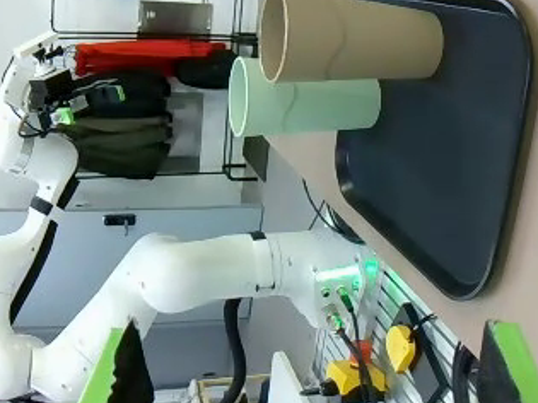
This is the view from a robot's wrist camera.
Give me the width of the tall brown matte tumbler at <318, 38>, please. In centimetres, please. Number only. 6.8
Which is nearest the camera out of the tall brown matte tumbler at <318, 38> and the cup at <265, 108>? tall brown matte tumbler
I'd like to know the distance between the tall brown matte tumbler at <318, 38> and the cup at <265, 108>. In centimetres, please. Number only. 14.2
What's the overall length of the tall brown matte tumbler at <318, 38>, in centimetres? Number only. 17.0
